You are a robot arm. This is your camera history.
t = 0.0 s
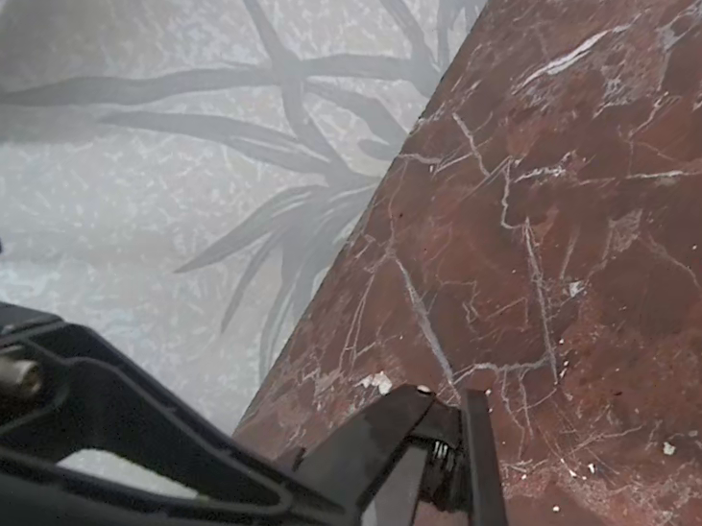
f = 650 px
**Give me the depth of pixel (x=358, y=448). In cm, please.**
14.6

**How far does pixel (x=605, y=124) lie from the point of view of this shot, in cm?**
41.8

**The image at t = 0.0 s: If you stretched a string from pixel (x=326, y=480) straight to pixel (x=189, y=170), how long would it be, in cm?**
61.7

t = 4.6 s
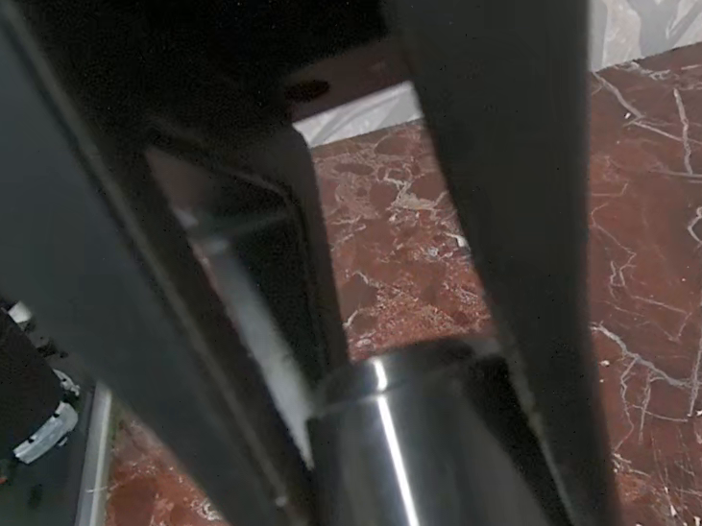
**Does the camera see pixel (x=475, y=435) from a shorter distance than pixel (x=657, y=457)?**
yes

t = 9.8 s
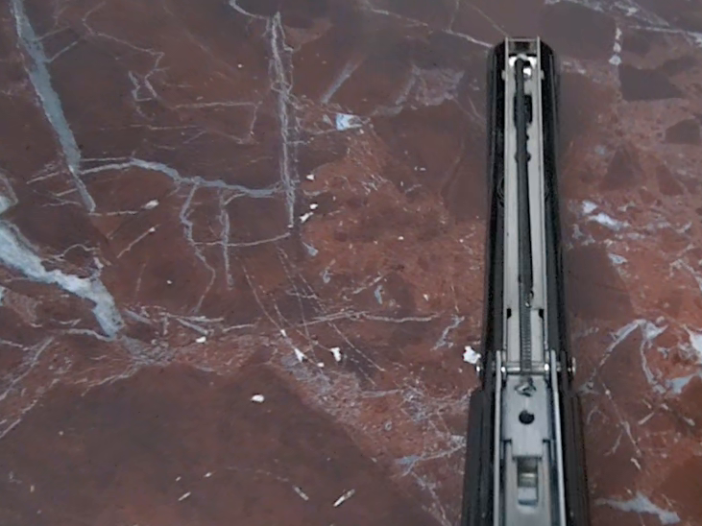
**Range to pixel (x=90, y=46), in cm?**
35.6

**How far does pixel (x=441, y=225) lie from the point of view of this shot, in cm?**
23.6

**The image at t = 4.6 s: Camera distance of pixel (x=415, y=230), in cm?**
48.5

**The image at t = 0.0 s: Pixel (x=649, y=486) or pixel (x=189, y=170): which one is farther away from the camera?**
pixel (x=189, y=170)

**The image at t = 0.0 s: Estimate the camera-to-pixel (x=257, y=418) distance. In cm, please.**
66.0

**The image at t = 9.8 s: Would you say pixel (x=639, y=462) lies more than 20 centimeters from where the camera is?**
no

